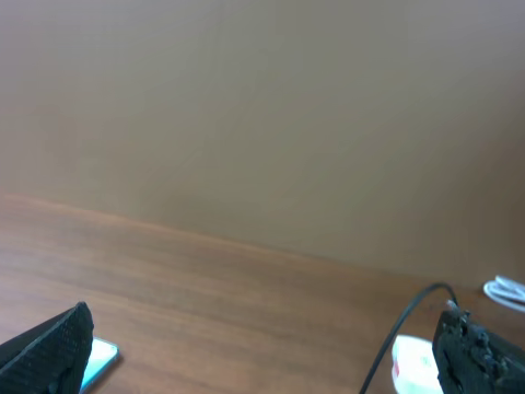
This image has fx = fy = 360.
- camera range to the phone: 368 millimetres
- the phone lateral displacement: left: 169 millimetres
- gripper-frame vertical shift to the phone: down: 234 millimetres
